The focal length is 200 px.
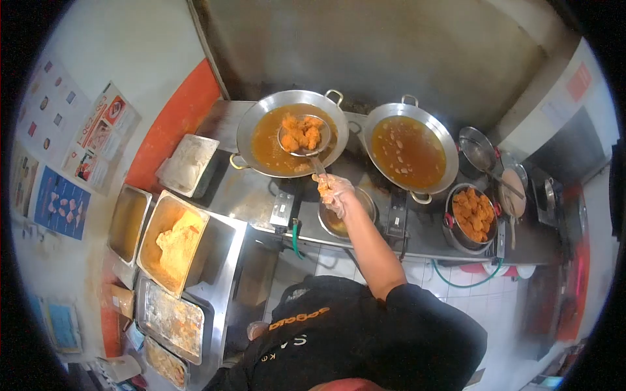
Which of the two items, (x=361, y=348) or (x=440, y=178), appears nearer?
(x=361, y=348)

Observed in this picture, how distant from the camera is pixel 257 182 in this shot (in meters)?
0.996

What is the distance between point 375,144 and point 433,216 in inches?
19.30

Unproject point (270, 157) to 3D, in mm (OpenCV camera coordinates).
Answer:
(-198, -138, 805)

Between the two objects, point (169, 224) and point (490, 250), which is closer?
point (169, 224)

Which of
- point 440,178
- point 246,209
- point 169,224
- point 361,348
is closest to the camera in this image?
point 361,348

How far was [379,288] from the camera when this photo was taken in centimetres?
41.9

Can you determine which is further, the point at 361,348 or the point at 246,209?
the point at 246,209

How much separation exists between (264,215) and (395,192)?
2.127ft

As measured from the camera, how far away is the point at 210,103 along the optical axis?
1.148 m

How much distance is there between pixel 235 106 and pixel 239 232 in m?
0.866

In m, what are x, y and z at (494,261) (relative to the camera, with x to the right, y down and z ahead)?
(1.109, 0.447, 0.835)

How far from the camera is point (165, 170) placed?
2.795ft

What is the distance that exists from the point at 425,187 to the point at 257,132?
2.548 ft

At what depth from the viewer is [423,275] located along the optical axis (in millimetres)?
1435

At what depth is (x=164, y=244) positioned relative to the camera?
1.888 feet

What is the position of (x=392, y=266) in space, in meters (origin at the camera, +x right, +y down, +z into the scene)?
(0.173, 0.178, 0.424)

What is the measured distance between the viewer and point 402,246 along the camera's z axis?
0.853 m

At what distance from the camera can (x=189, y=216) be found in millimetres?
708

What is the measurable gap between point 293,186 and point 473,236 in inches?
36.23

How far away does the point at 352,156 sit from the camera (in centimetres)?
106.9

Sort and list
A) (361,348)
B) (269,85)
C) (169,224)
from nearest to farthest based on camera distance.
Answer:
1. (361,348)
2. (169,224)
3. (269,85)

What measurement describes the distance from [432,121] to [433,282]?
4.570ft
